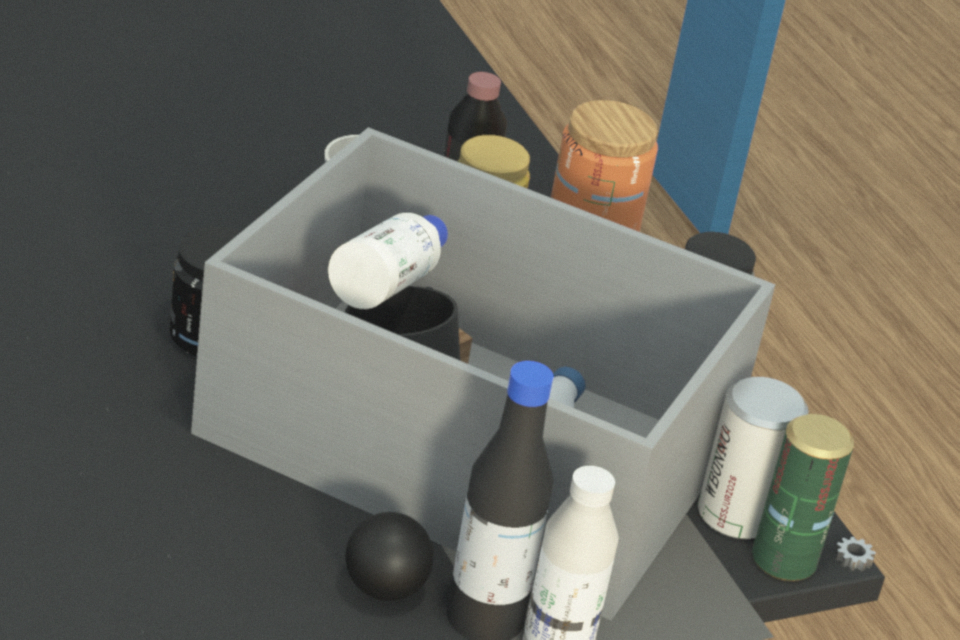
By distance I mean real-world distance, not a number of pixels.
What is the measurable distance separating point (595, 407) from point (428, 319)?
17.8 cm

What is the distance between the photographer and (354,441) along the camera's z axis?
66.93 inches

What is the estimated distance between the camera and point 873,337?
3.25m

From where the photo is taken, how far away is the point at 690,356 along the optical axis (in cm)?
183.0

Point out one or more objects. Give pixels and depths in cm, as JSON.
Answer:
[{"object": "can", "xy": [802, 496], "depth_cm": 167.9}, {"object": "jar", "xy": [607, 161], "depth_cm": 197.7}]

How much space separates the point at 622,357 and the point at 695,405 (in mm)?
215

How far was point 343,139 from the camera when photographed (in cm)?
203.9

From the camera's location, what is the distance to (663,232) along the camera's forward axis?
11.182 feet

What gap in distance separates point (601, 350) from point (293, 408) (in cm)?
29.9

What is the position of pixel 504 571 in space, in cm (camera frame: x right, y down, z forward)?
(1.8, 18.3, 158.6)

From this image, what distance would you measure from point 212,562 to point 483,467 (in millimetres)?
244

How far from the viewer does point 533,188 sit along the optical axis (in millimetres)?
2162

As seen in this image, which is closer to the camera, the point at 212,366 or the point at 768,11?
the point at 212,366

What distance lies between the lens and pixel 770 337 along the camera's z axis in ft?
10.54

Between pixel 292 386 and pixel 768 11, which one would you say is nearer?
pixel 292 386

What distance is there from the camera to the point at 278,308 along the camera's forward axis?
5.477 ft

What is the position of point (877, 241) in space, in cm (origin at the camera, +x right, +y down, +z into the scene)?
(63.4, -12.5, 347.5)

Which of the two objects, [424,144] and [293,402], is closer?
[293,402]
